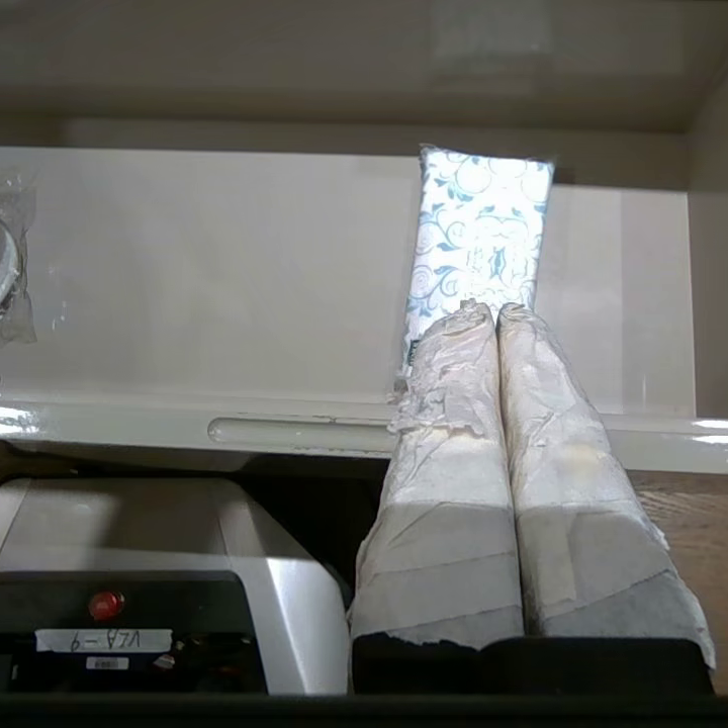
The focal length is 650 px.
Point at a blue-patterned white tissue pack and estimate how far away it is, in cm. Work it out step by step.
Position in the image: (483, 218)
Opposite edges: (415, 252), (537, 263)
Size in pixels = √((537 − 415)² + (263 − 252)²) = 122 px
True size ≈ 9.6 cm
Distance = focal length × true size / size in pixels = 650 × 9.6 / 122 = 51.1 cm
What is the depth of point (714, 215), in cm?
48.9
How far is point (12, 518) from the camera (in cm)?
64.4
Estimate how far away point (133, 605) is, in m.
0.621
